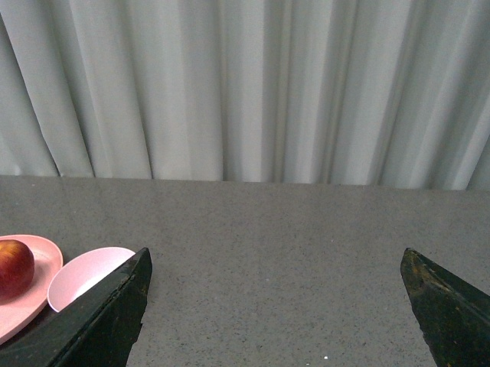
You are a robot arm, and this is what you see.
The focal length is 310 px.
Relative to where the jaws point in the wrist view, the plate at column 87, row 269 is 26 cm down.
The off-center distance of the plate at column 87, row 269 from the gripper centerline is 24 cm to the left.
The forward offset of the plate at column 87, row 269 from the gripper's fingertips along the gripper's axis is 25 cm.
